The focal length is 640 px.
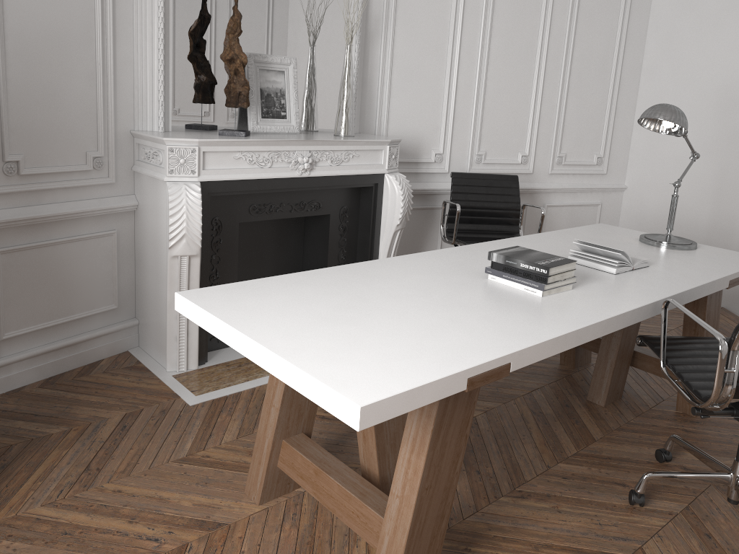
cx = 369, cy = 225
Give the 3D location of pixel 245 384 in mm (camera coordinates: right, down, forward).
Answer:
(-590, 761, 3040)

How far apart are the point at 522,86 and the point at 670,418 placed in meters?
2.55

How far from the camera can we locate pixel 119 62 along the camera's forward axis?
10.1ft

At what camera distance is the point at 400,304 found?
203cm

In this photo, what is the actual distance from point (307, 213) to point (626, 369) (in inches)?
73.3

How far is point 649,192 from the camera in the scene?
16.9 ft

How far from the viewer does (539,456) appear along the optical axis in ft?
8.52

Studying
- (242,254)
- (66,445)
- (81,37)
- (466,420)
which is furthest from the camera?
(242,254)

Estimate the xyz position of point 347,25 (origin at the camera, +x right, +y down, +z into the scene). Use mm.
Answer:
(-126, -1143, 3649)

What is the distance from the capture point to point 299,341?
5.52 feet

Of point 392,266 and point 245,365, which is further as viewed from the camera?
point 245,365

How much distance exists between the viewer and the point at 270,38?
3552mm

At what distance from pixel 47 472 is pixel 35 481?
6 cm

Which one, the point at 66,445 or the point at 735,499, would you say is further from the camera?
the point at 66,445

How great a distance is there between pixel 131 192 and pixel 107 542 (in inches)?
69.5

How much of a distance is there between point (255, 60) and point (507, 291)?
2.02 m

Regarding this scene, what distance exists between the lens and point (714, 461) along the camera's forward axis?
2.36 meters

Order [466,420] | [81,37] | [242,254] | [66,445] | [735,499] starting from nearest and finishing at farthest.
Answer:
1. [466,420]
2. [735,499]
3. [66,445]
4. [81,37]
5. [242,254]

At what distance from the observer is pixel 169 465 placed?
7.78 ft

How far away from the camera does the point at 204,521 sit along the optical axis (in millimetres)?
2083

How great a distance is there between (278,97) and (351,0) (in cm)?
80

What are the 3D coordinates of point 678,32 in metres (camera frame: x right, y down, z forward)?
(2.36, -1.48, 4.88)

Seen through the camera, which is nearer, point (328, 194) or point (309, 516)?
point (309, 516)
